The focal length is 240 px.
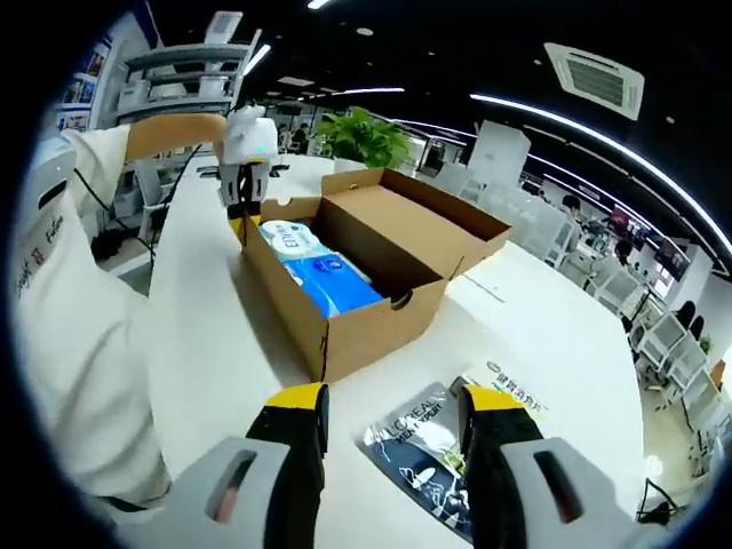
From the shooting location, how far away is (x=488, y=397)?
9.0 cm

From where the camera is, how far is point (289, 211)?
1.272 ft

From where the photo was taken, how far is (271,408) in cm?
7.9

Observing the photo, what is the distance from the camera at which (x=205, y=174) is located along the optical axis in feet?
2.451

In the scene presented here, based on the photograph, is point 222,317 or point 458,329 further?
point 458,329

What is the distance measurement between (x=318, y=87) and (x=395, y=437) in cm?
603.0

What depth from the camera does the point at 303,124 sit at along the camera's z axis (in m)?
4.379

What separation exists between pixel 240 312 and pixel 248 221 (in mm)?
129

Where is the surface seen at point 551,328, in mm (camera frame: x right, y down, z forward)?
(357, 107, 422)

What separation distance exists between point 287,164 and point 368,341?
1389mm

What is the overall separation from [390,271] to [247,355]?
8.23 inches

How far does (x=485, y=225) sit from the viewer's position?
0.362 m

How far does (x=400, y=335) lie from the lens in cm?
26.3

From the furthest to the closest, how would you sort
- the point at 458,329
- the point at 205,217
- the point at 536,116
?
the point at 536,116, the point at 205,217, the point at 458,329

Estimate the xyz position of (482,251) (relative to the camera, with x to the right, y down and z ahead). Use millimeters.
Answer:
(117, -34, 277)

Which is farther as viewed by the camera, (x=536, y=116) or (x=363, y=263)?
(x=536, y=116)

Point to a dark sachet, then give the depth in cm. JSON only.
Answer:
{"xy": [429, 452], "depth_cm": 17.1}

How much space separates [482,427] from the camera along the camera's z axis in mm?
71
